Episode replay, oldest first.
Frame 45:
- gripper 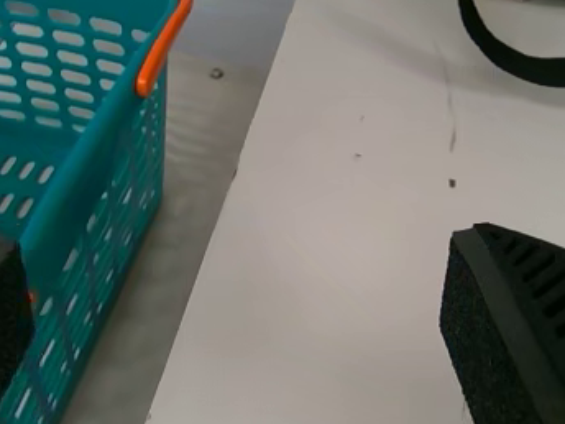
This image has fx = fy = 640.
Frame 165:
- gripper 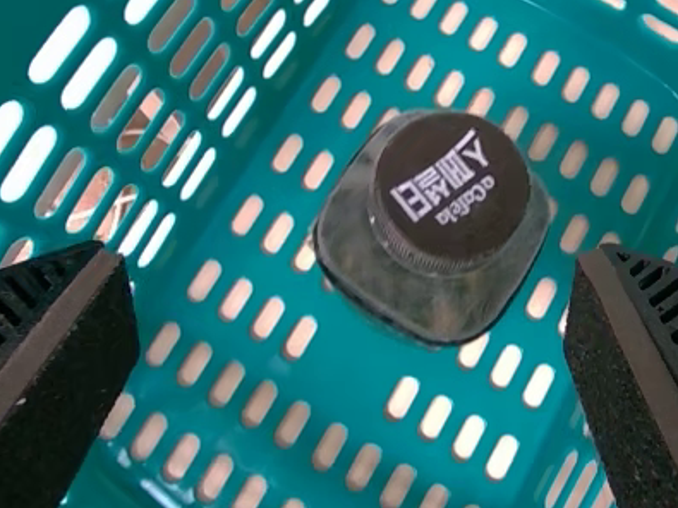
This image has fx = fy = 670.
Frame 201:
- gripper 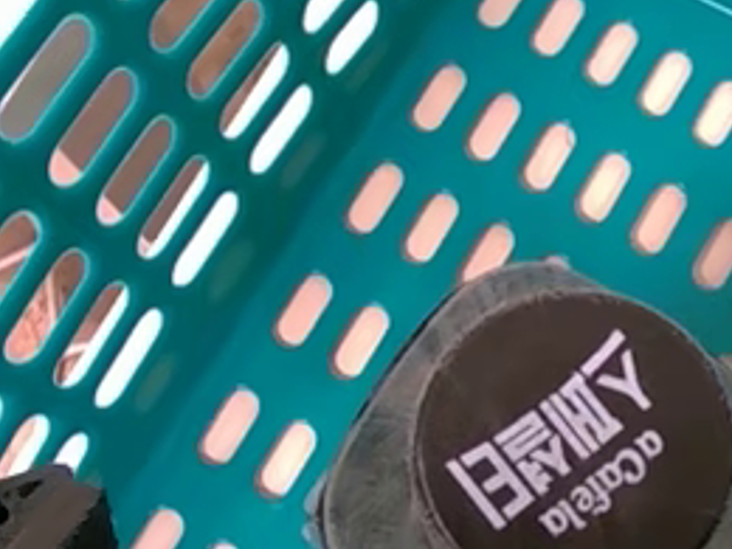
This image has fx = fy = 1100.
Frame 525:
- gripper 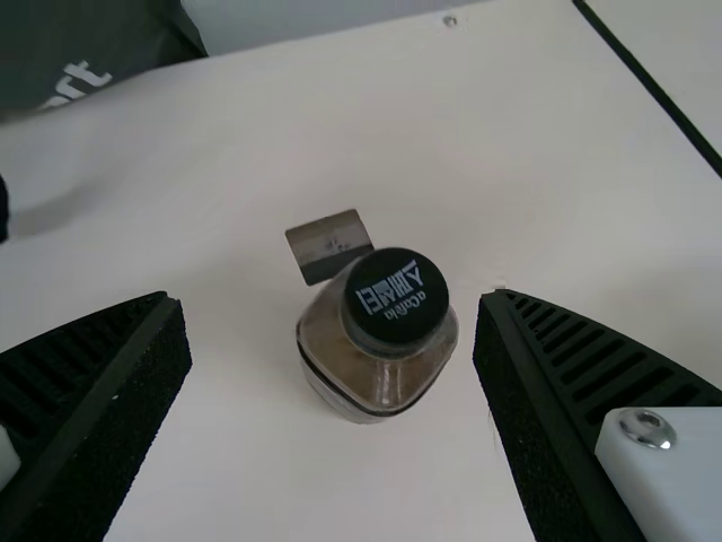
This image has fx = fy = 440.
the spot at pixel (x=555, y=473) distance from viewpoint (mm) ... 71
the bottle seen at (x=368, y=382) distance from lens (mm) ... 176
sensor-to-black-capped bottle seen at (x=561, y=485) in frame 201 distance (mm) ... 125
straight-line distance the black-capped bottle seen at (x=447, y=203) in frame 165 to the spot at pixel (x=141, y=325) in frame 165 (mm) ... 207
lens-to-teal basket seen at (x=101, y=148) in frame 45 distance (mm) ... 317
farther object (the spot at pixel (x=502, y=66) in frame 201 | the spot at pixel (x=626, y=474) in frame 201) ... spot at pixel (x=502, y=66) in frame 201
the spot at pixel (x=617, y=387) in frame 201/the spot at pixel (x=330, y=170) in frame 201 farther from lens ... spot at pixel (x=330, y=170) in frame 201
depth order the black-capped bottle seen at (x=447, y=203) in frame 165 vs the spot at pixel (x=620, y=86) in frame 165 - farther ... spot at pixel (x=620, y=86) in frame 165
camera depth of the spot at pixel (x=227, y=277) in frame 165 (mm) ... 330
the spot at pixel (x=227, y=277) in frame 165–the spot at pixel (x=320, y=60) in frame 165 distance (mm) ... 120
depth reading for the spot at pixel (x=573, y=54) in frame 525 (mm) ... 468
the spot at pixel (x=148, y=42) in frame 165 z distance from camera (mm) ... 231
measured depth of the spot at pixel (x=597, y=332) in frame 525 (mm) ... 95
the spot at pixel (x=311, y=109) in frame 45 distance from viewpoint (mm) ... 414
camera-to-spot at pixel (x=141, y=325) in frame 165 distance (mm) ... 326
